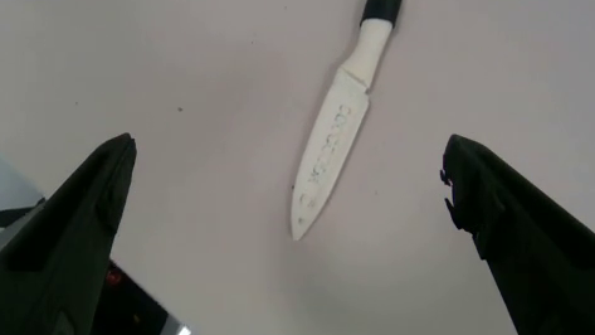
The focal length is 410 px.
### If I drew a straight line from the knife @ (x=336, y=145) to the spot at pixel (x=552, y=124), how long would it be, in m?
It's about 0.134 m.

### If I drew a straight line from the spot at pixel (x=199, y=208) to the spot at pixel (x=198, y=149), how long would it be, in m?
It's about 0.037 m.

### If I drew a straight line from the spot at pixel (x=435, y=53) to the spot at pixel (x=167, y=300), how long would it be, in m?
It's about 0.225 m.

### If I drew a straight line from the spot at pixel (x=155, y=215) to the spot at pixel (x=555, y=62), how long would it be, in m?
It's about 0.268 m.

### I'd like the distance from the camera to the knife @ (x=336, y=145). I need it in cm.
Somewhere near 25.3 cm.

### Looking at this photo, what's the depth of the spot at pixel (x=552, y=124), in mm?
Looks like 263 mm.

